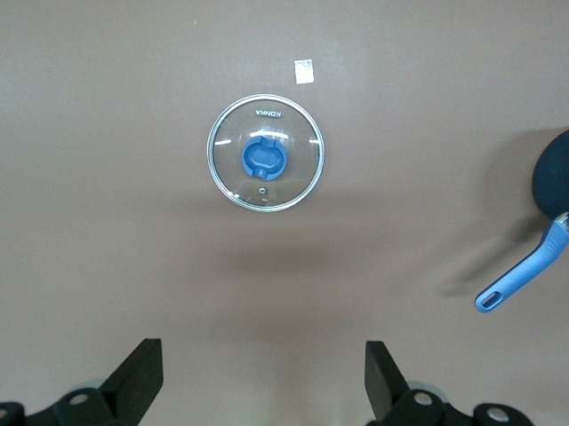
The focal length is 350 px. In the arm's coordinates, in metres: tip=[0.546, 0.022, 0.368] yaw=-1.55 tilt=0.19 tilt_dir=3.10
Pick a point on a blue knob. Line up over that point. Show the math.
Blue knob: at (263, 154)
Where the gripper would land: (282, 189)
Gap right in the picture ≈ -0.024 m
Gap up in the picture ≈ 0.057 m
Picture right, in the arm's axes = (cos(yaw), sin(yaw)) = (cos(-1.55), sin(-1.55)) = (0.021, -1.000)
Picture up, in the arm's axes = (-sin(yaw), cos(yaw)) = (1.000, 0.021)
Move = gap right * picture right + gap up * picture up = -0.024 * (0.021, -1.000) + 0.057 * (1.000, 0.021) = (0.056, 0.025) m
Goal = tip + move = (0.546, 0.022) + (0.056, 0.025) = (0.602, 0.047) m
Length of the move = sqrt(0.056^2 + 0.025^2) = 0.061 m
Already lined up (within 0.02 m)? 0.061 >= 0.02, so no
